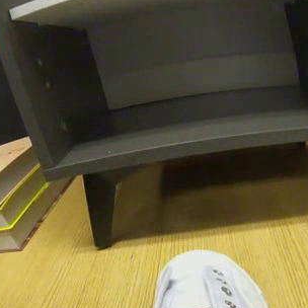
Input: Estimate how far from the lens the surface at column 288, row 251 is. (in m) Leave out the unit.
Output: 0.289
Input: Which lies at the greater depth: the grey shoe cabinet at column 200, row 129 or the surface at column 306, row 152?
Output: surface at column 306, row 152
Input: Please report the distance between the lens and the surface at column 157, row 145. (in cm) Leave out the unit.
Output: 30.9
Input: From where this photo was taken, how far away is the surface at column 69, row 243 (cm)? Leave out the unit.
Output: 39.0
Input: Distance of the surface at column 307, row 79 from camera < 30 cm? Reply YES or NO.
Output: NO
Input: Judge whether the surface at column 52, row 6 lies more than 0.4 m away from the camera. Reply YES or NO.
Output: NO
